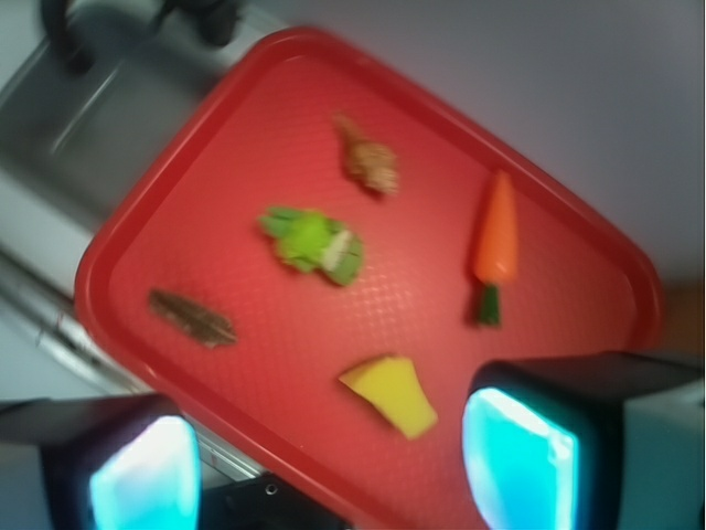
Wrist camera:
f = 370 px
At what distance from the camera does point column 180, row 129 appear? (in cm) Close to 25.8 cm.
Tell me the distance from the viewpoint to the wood chip at column 193, row 319. (in cm) The camera is 24.1 cm from the wood chip at column 193, row 319.
Which is closer to the camera if you compare the tray at column 584, row 331 and point column 273, row 484? Going with point column 273, row 484.
How far off is point column 441, row 281 from whoever took this picture? (in cm) About 27.7 cm.
Do you think point column 566, row 193 or point column 190, row 314 is closer to the camera? It's point column 190, row 314.
Depth estimate for point column 59, row 150, please. (in cm) The depth is 26.0 cm.
I need to know if point column 168, row 145 is closer than 20 cm to the camera. No.
